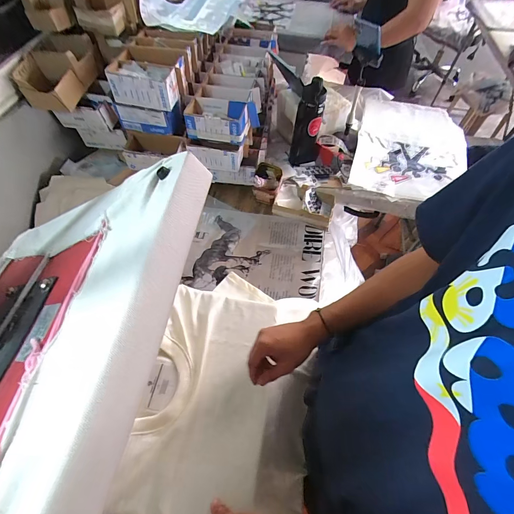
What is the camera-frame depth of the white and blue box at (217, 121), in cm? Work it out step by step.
Edge pixels: (183, 115), (251, 124)
True size parallel to the image plane ≈ 19.0 cm
Size in the image = √((251 − 183)² + (124 − 115)²) = 69 px
Focal length ≈ 300 px
Depth = focal length × true size / size in the image = 300 × 19.0 / 69 = 82.6 cm
